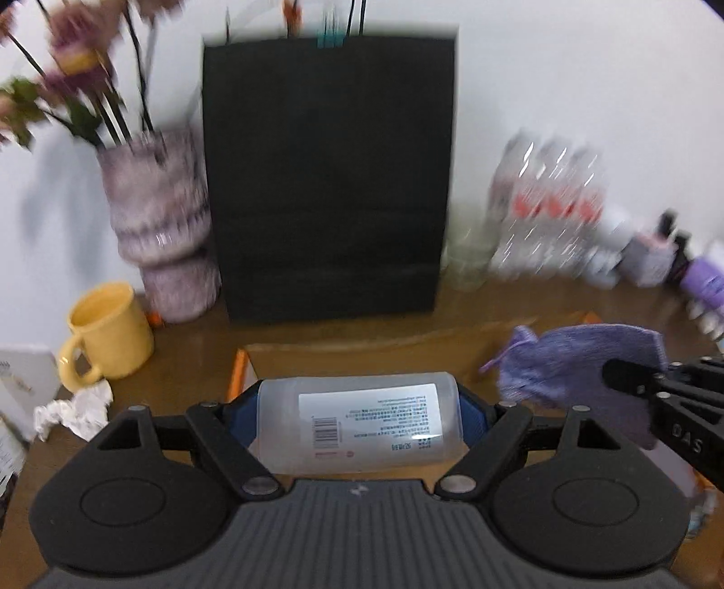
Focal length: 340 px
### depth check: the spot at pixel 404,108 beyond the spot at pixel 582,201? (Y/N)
N

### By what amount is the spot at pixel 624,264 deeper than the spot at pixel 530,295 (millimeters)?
73 millimeters

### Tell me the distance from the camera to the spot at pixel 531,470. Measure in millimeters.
59 millimeters

